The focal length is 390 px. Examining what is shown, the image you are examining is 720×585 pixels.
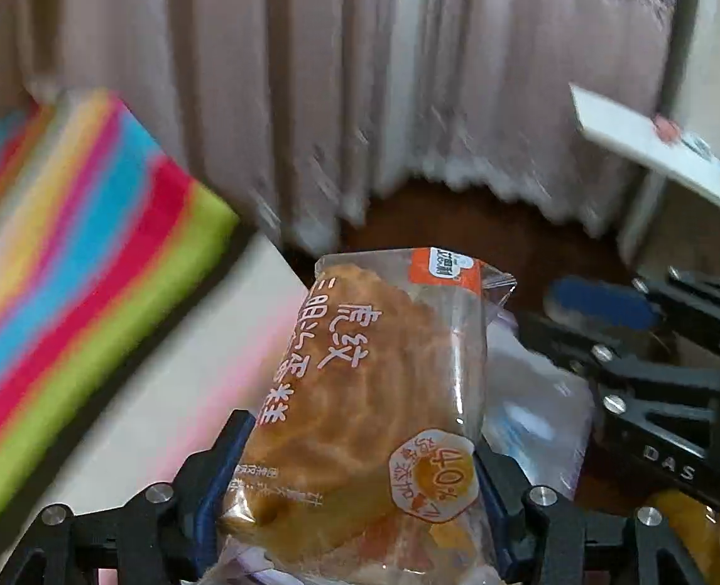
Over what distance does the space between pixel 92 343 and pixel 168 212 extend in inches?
6.04

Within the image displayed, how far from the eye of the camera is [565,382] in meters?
0.340

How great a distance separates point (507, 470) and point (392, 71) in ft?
4.557

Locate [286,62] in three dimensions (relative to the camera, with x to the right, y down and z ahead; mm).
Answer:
(-164, -528, 764)

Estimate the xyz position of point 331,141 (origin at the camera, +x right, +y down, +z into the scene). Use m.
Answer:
(-0.074, -0.405, 0.979)

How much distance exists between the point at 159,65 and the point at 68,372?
514mm

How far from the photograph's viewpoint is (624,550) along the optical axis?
5.4 cm

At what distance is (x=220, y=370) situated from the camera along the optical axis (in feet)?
0.920

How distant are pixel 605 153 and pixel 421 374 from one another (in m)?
1.587

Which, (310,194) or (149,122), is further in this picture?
(310,194)

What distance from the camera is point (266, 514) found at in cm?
7.7

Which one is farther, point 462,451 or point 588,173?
point 588,173

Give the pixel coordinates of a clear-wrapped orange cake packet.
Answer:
(377,387)

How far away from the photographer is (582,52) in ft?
3.404

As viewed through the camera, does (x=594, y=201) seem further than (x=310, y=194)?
Yes

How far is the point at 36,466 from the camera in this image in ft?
0.634

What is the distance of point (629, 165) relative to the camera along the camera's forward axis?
118.5 cm

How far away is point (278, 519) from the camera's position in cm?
7.8
